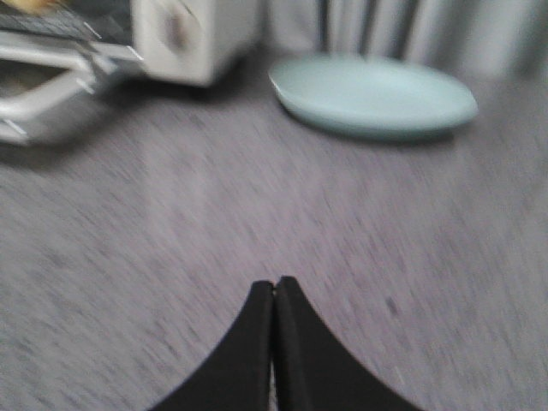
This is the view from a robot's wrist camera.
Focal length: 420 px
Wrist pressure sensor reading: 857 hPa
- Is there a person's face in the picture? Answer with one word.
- No
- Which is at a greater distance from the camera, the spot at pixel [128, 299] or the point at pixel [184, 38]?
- Comparing the point at pixel [184, 38] and the spot at pixel [128, 299], the more distant object is the point at pixel [184, 38].
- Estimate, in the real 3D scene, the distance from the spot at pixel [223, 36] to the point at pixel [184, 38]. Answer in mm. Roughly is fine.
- Measured point to point, the spot at pixel [223, 36] and the point at pixel [184, 38] are 47 millimeters apart.
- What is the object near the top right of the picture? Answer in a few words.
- A pale green plate
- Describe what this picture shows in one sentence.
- A blurry view of a speckled grey countertop with a pale green plate at the back, part of a white and metallic object at the top left, and dark gripper fingers at the bottom.
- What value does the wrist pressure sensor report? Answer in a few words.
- 857 hPa
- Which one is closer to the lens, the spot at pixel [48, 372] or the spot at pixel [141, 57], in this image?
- When the spot at pixel [48, 372] and the spot at pixel [141, 57] are compared by distance to the camera, the closer is the spot at pixel [48, 372].
